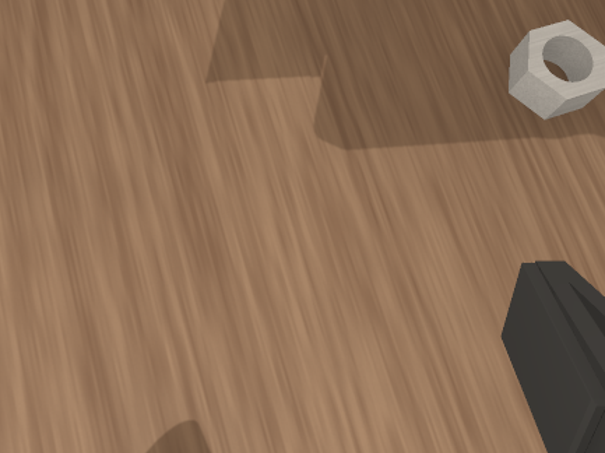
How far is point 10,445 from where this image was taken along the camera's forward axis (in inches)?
7.57

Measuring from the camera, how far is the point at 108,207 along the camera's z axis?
0.722 ft

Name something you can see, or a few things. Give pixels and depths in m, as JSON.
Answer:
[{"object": "nut", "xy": [567, 58], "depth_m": 0.261}]

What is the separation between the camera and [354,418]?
0.689 feet

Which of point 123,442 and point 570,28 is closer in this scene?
point 123,442

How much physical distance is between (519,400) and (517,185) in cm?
8.2

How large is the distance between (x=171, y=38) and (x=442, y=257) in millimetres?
136

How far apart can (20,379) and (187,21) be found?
0.488ft

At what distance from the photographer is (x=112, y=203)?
0.22 meters

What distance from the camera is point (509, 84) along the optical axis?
0.851 ft

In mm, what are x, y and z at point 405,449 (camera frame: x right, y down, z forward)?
(35, 75, 209)

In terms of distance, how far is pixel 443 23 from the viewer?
0.871 feet

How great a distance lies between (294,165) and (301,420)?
0.09 m

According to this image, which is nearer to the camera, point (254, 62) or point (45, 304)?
point (45, 304)

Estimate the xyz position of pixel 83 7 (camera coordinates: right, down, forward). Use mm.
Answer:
(-87, -87, 243)

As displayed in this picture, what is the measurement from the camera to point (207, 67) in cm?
24.3

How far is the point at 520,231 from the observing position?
24.1cm
